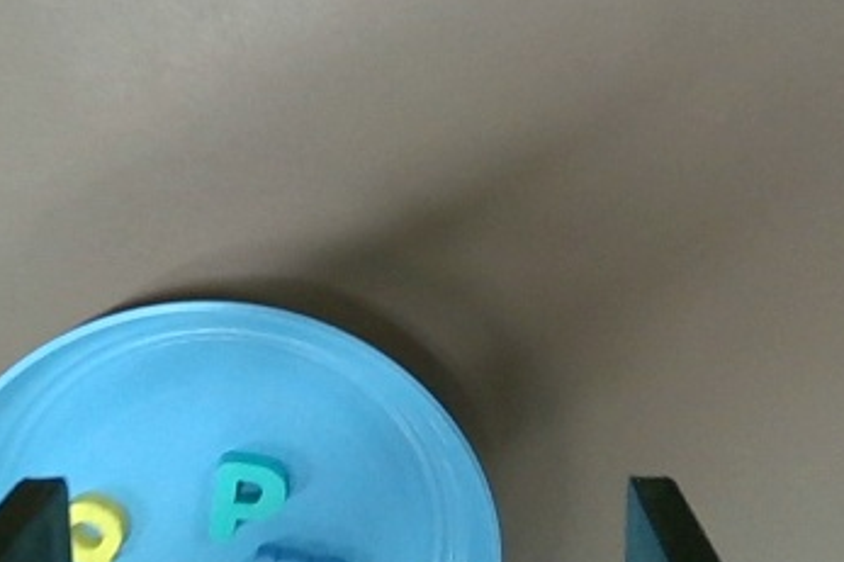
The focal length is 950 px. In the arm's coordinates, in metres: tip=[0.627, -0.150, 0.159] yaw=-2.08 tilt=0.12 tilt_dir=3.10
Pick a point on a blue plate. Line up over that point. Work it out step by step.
Blue plate: at (297, 507)
Where the gripper would land: (355, 228)
Gap right in the picture ≈ -0.023 m
Gap up in the picture ≈ -0.100 m
Picture right, in the arm's axes = (cos(yaw), sin(yaw)) = (cos(-2.08), sin(-2.08)) = (-0.487, -0.873)
Picture up, in the arm's axes = (-sin(yaw), cos(yaw)) = (0.873, -0.487)
Move = gap right * picture right + gap up * picture up = -0.023 * (-0.487, -0.873) + (-0.100) * (0.873, -0.487) = (-0.076, 0.069) m
Goal = tip + move = (0.627, -0.150) + (-0.076, 0.069) = (0.551, -0.081) m
Distance to move = sqrt((-0.076)^2 + 0.069^2) = 0.103 m
Lined up before moving (within 0.02 m)? 0.103 >= 0.02, so no
